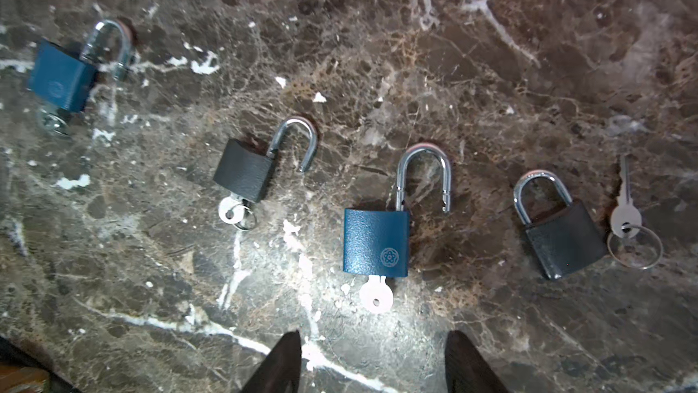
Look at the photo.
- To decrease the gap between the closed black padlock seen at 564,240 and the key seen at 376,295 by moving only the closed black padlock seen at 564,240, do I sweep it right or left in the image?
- Left.
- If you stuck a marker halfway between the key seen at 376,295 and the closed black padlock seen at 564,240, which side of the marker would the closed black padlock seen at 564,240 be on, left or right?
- Right.
